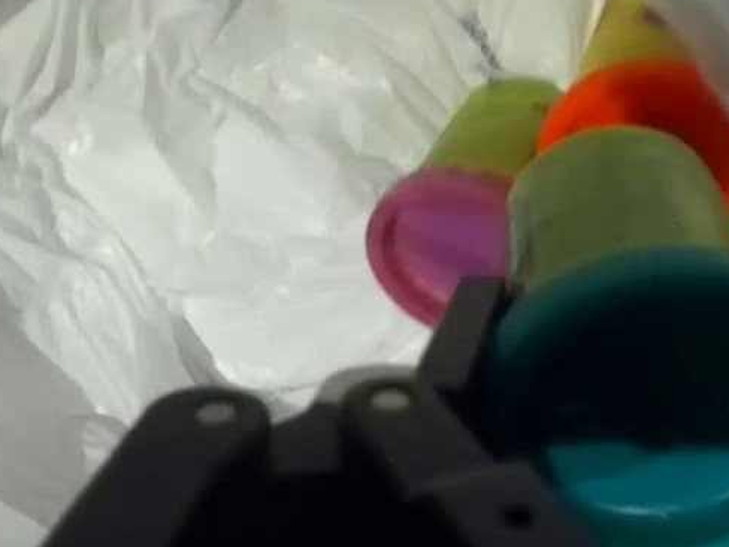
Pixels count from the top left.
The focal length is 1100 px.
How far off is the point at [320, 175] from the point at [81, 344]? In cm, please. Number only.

11.3

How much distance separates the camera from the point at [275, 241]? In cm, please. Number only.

34.5

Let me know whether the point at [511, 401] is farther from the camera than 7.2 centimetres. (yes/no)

yes

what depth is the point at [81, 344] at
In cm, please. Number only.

38.1

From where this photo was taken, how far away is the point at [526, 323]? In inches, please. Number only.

5.5

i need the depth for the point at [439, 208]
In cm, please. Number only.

26.0

